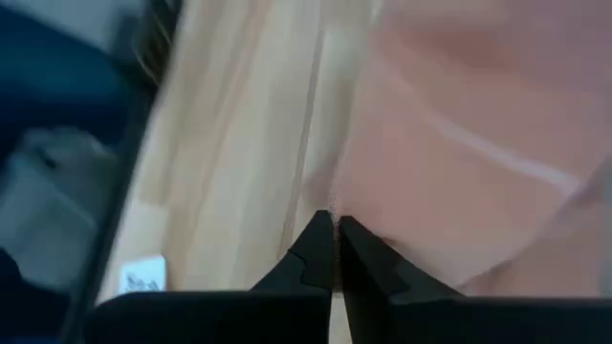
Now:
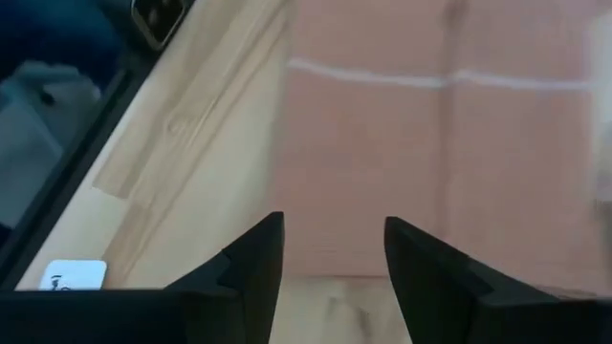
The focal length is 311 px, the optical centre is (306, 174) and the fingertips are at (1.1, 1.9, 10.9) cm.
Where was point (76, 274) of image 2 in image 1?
[144, 270]
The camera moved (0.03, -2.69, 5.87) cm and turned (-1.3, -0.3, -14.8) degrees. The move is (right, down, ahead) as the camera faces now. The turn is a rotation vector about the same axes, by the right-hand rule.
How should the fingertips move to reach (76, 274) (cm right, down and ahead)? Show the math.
In image 1: (144, 270)
Lens distortion: small
Corrected for the turn = (144, 270) rotated by (1.3, 0.3, 14.8) degrees = (129, 218)
Parallax in y = 218 - 274 = -56 px
Pixels from centre = 218 - 174 = 44 px
Depth = (focal length × move down - pixels from centre × move ahead) / parallax = (311 × (-2.69) - 44 × 5.87) / (-56) = (-836.59 - 258.28) / (-56) = -1094.87 / (-56) = 19.6 cm
Right of the camera ≈ -14.7 cm
Down from the camera ≈ 6.4 cm
Offset = (right, down, depth) - fingertips = (-14.7, 6.4, 19.6) - (1.1, 1.9, 10.9) = (-15.8, 4.5, 8.7) cm
Between the fingers? no
